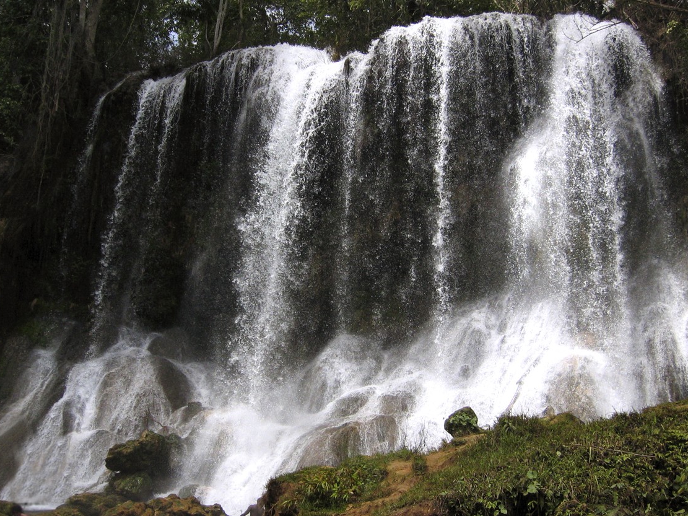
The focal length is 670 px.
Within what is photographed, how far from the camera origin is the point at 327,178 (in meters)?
14.8

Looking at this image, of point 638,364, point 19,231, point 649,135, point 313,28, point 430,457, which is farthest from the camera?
point 313,28

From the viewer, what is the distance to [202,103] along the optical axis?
52.8 feet

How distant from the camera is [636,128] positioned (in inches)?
500

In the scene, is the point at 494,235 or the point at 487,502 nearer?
the point at 487,502

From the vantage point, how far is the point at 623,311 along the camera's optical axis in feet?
37.2

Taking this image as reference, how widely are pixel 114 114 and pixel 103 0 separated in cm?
422

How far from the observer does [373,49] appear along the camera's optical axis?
14979 millimetres

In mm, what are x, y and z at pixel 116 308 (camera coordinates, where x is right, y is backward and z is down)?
(-5223, -15349, 1164)

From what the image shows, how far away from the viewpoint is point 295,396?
12.8 m

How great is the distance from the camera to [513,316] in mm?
12181

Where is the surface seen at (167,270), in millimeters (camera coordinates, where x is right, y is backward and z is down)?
(-4117, -15611, 289)

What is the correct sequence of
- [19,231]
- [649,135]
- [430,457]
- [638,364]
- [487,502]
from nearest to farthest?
[487,502], [430,457], [638,364], [649,135], [19,231]

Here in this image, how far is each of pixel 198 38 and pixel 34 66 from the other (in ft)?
31.7

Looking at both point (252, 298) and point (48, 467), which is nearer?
point (48, 467)

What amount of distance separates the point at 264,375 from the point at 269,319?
124cm

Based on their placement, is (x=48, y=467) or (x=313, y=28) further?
(x=313, y=28)

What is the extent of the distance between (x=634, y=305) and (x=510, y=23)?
21.9 feet

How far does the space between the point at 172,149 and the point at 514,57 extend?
8.08 meters

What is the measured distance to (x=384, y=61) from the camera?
14.8 m

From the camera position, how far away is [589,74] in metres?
13.4

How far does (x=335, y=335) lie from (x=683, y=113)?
8050mm

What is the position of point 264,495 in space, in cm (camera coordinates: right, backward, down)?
(-89, -743, 264)
